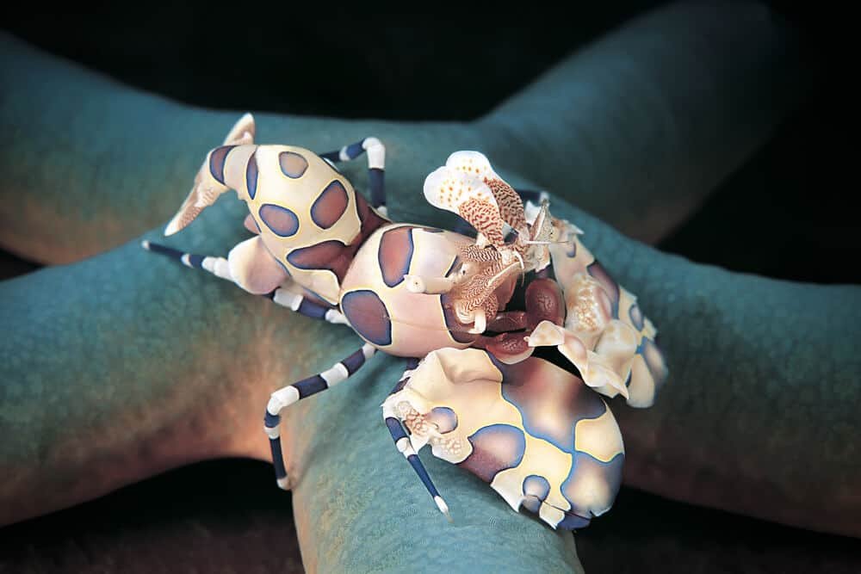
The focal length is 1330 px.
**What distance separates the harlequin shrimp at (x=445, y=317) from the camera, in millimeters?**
104 millimeters

